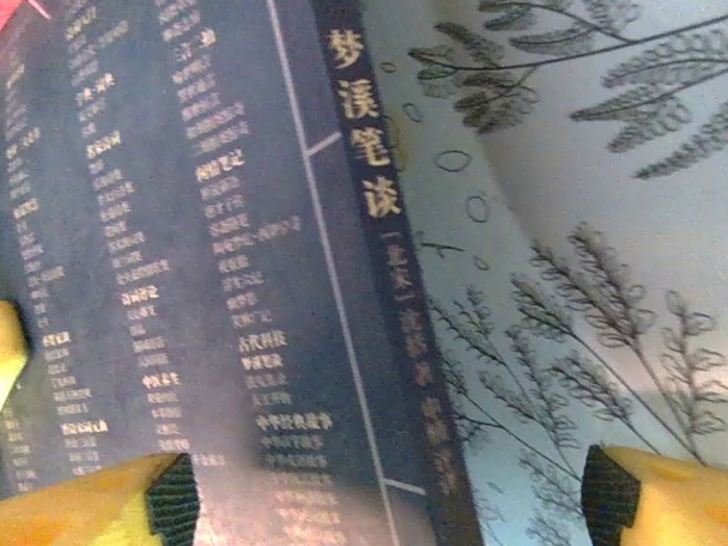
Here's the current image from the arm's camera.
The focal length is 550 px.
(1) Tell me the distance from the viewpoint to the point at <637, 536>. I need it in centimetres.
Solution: That's 7.5 centimetres.
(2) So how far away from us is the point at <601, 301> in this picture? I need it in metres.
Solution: About 0.089 metres from the camera.
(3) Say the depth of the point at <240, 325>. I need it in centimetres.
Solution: Close to 9.8 centimetres.
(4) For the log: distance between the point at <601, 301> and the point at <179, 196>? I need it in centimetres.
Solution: It's about 7.9 centimetres.
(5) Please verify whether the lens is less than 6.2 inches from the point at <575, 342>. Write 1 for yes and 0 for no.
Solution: 1
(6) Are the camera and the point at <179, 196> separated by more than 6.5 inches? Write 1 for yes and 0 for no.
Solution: 0
